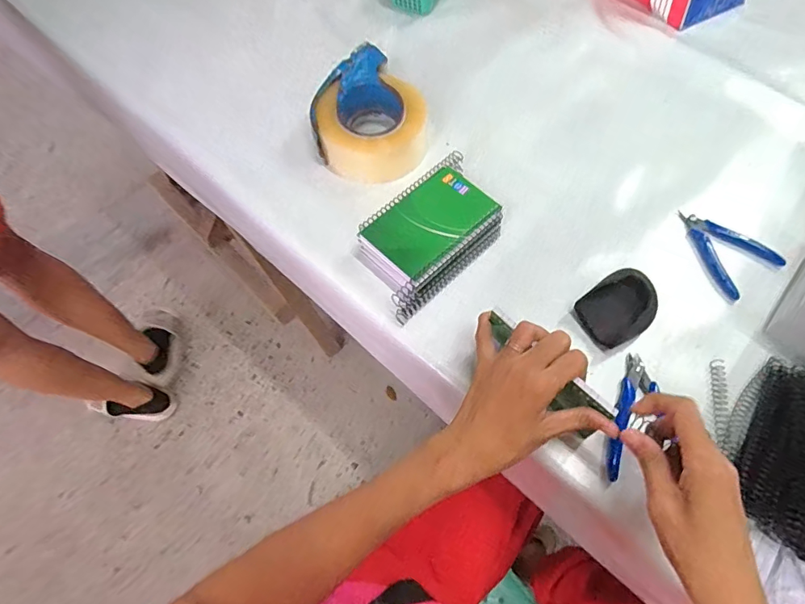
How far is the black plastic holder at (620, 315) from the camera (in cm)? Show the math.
Opposite edges: (587, 335), (651, 282)
Physical size across the line of sight ≈ 8.8 cm
Size in the image = √((651 − 587)² + (335 − 282)²) = 83 px
Focal length ≈ 460 px
Distance from the camera = focal length × physical size / size in the image = 460 × 8.8 / 83 = 48.8 cm
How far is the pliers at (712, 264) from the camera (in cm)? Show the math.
Opposite edges: (678, 213), (740, 297)
Physical size across the line of sight ≈ 12.1 cm
Size in the image = √((740 − 678)² + (297 − 213)²) = 104 px
Distance from the camera = focal length × physical size / size in the image = 460 × 12.1 / 104 = 53.5 cm
